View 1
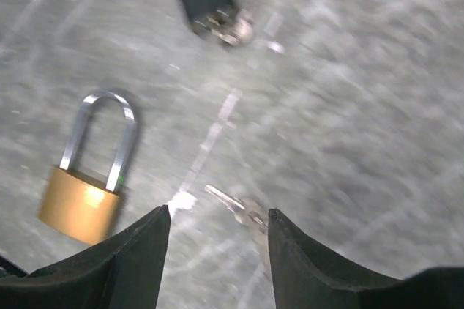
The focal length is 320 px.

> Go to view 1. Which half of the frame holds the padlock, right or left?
Left
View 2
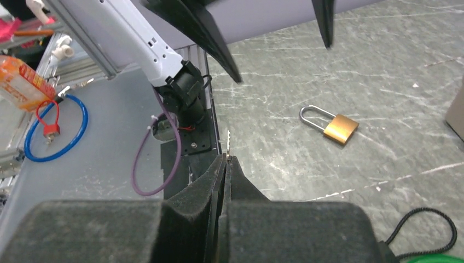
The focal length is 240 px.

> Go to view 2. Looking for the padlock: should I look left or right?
Right
